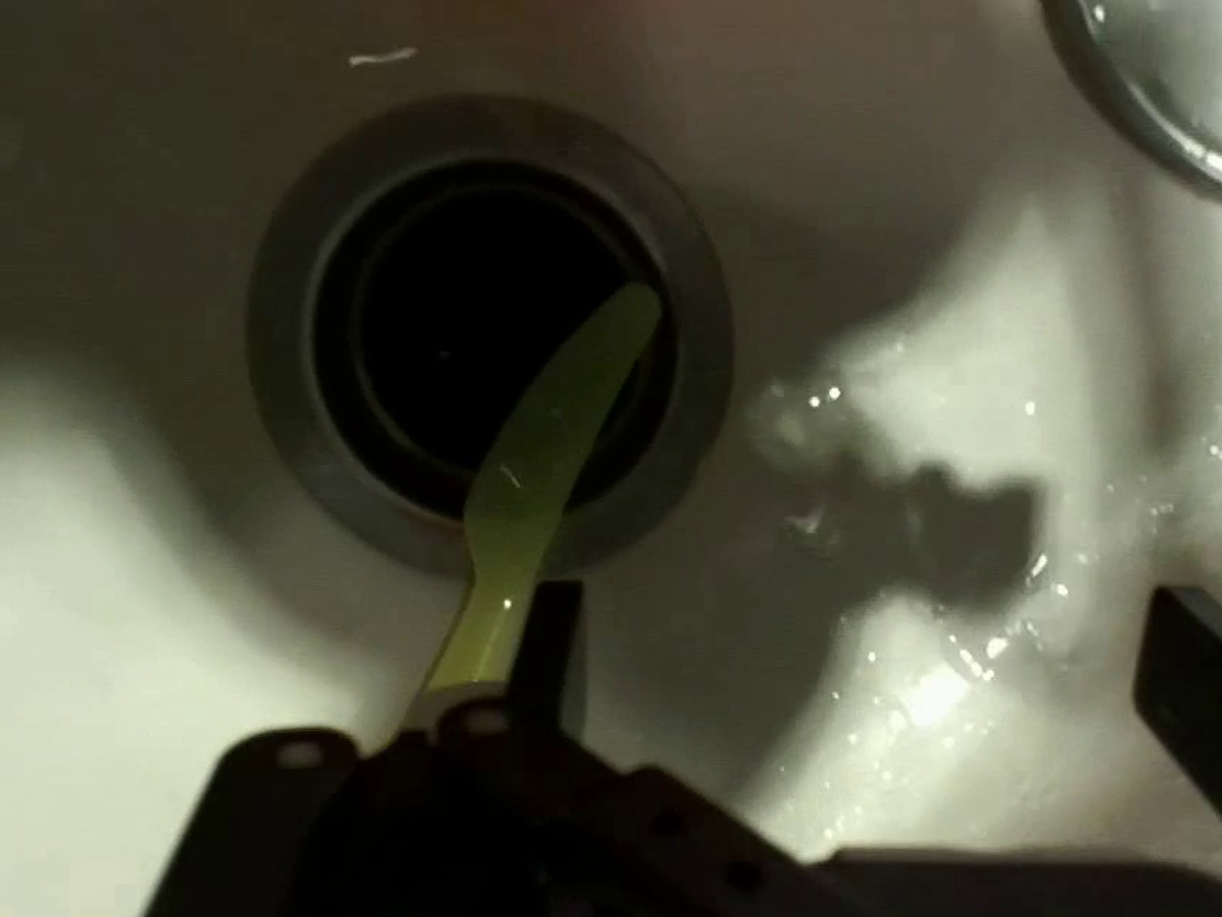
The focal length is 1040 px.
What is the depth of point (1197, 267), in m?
0.252
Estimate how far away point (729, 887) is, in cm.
8.4
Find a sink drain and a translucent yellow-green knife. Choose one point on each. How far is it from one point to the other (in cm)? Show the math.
Sink drain: pixel (479, 214), depth ≈ 24.1 cm
Translucent yellow-green knife: pixel (536, 458), depth ≈ 25.2 cm
Difference in the image plane ≈ 5.7 cm
Depth difference = 25.2 - 24.1 = 1.1 cm
Total distance = √(difference in the image plane² + depth difference²) = √(5.7² + 1.1²) = 5.8 cm
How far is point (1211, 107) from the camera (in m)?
0.237
